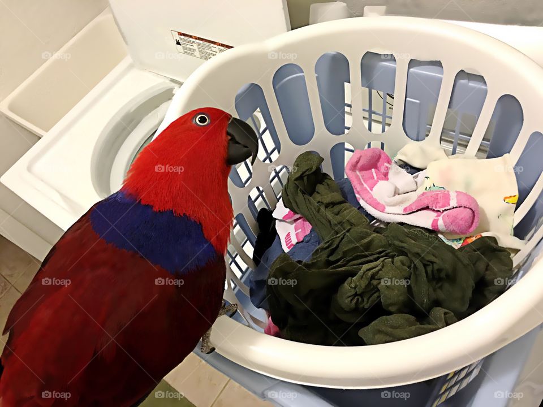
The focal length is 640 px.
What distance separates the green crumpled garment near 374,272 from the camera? about 0.876m
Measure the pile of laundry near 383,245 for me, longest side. about 0.414m
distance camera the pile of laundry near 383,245 about 0.928m
